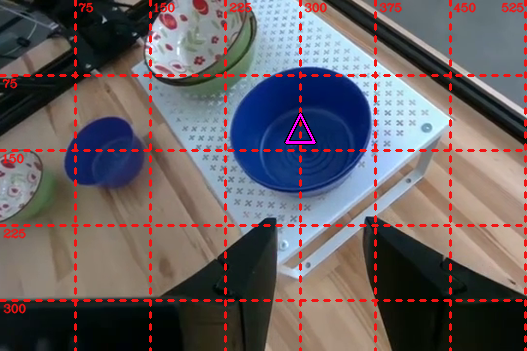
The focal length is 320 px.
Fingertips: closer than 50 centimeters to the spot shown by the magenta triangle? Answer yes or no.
yes
